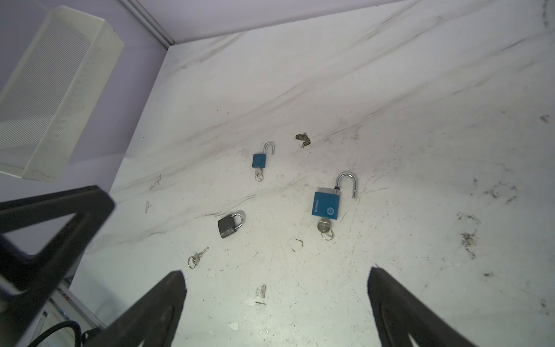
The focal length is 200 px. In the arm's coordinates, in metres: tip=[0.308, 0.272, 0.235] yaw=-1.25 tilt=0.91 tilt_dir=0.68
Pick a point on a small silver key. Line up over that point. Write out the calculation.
Small silver key: pixel (197, 256)
Where the gripper would land: (334, 258)
Error right in the image ≈ -0.252 m
Error up in the image ≈ 0.002 m
Image right, in the arm's axes = (cos(yaw), sin(yaw)) = (cos(-1.25), sin(-1.25)) = (0.315, -0.949)
Image up, in the arm's axes = (-sin(yaw), cos(yaw)) = (0.949, 0.315)
Move = error right · image right + error up · image up = -0.252 · (0.315, -0.949) + 0.002 · (0.949, 0.315) = (-0.077, 0.240) m
Goal = tip + move = (0.308, 0.272) + (-0.077, 0.240) = (0.231, 0.512) m
Length of the move = √((-0.077)² + 0.240²) = 0.252 m
Lined up already (within 0.02 m)? 0.252 ≥ 0.02, so no
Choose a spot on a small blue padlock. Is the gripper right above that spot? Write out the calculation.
Small blue padlock: pixel (259, 158)
Where the gripper would land: (334, 258)
Error right in the image ≈ -0.119 m
Error up in the image ≈ 0.163 m
Image right, in the arm's axes = (cos(yaw), sin(yaw)) = (cos(-1.25), sin(-1.25)) = (0.315, -0.949)
Image up, in the arm's axes = (-sin(yaw), cos(yaw)) = (0.949, 0.315)
Move = error right · image right + error up · image up = -0.119 · (0.315, -0.949) + 0.163 · (0.949, 0.315) = (0.117, 0.164) m
Goal = tip + move = (0.308, 0.272) + (0.117, 0.164) = (0.425, 0.436) m
Length of the move = √(0.117² + 0.164²) = 0.201 m
Lined up (within 0.02 m)? 0.201 ≥ 0.02, so no
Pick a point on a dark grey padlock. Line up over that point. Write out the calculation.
Dark grey padlock: pixel (228, 228)
Where the gripper would land: (334, 258)
Error right in the image ≈ -0.177 m
Error up in the image ≈ 0.045 m
Image right, in the arm's axes = (cos(yaw), sin(yaw)) = (cos(-1.25), sin(-1.25)) = (0.315, -0.949)
Image up, in the arm's axes = (-sin(yaw), cos(yaw)) = (0.949, 0.315)
Move = error right · image right + error up · image up = -0.177 · (0.315, -0.949) + 0.045 · (0.949, 0.315) = (-0.013, 0.182) m
Goal = tip + move = (0.308, 0.272) + (-0.013, 0.182) = (0.295, 0.454) m
Length of the move = √((-0.013)² + 0.182²) = 0.182 m
Lined up already (within 0.02 m)? 0.182 ≥ 0.02, so no
